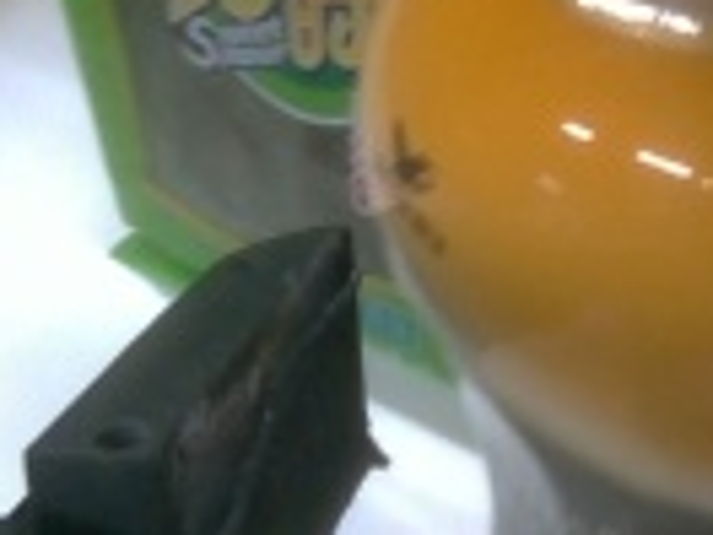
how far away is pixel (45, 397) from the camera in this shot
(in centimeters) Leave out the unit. 24.0
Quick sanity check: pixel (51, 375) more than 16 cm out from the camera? Yep.
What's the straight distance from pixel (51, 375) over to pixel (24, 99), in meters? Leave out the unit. 0.079
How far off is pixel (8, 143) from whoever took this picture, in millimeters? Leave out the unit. 284
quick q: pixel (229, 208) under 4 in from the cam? Nope.
